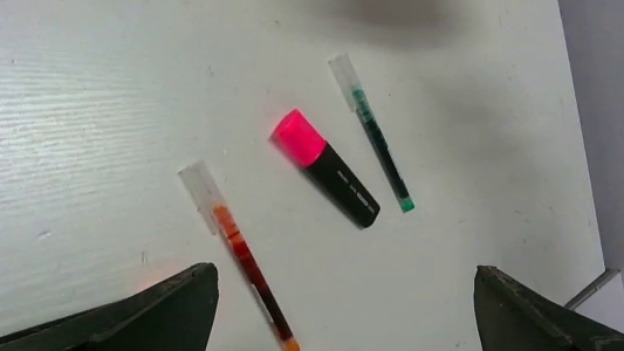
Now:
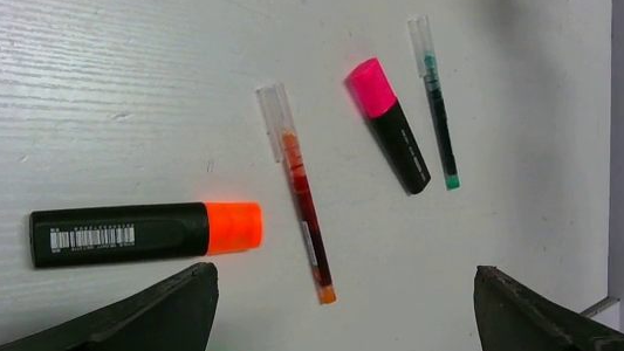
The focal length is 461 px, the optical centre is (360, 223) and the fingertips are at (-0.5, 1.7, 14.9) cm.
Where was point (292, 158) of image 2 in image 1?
[227, 228]
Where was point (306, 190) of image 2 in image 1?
[247, 254]
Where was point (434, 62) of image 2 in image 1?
[363, 94]
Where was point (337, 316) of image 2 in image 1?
out of view
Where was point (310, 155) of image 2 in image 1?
[247, 218]
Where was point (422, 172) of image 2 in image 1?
[369, 205]
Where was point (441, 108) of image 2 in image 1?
[380, 136]
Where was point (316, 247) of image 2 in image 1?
[269, 305]
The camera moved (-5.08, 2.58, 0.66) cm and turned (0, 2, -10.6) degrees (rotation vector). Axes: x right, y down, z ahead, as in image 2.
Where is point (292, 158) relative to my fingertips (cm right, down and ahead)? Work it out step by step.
Match in image 1: (227, 228)
Lens distortion: small
Without the rotation = (227, 228) rotated by (0, -2, 10.6) degrees = (211, 202)
Disparity in x = 211 − 292 = -81 px
Pixels from centre = 211 − 360 = -149 px
Depth = (focal length × move right − pixels from centre × move ahead) / disparity = (461 × (-5.08) − (-149) × 0.66) / (-81) = (-2341.88 − (-98.34)) / (-81) = -2243.54 / (-81) = 27.7 cm
Right of the camera = (x − centre x) × depth / focal length = (292 − 360) × 27.7 / 461 = -4.1 cm
Down from the camera = (y − centre y) × depth / focal length = (158 − 223) × 27.7 / 461 = -3.9 cm
Offset = (right, down, depth) − fingertips = (-4.1, -3.9, 27.7) − (-0.5, 1.7, 14.9) = (-3.6, -5.6, 12.8) cm
Is that point where the fingertips would close? no
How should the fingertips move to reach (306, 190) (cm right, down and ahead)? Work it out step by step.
Match in image 1: (247, 254)
Lens distortion: small
Without the rotation = (247, 254) rotated by (0, -2, 10.6) degrees = (226, 231)
Disparity in x = 226 − 306 = -80 px
Pixels from centre = 226 − 360 = -134 px
Depth = (focal length × move right − pixels from centre × move ahead) / disparity = (461 × (-5.08) − (-134) × 0.66) / (-80) = (-2341.88 − (-88.44)) / (-80) = -2253.44 / (-80) = 28.2 cm
Right of the camera = (x − centre x) × depth / focal length = (306 − 360) × 28.2 / 461 = -3.3 cm
Down from the camera = (y − centre y) × depth / focal length = (190 − 223) × 28.2 / 461 = -2.0 cm
Offset = (right, down, depth) − fingertips = (-3.3, -2.0, 28.2) − (-0.5, 1.7, 14.9) = (-2.8, -3.7, 13.3) cm
Is that point where the fingertips would close? no
